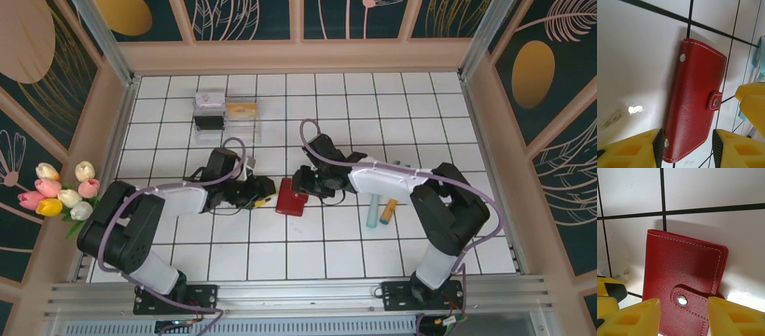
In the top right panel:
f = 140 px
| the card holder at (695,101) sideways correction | 0.7 cm right. |
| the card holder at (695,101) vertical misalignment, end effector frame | 0.4 cm up. |
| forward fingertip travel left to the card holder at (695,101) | 3.6 cm. |
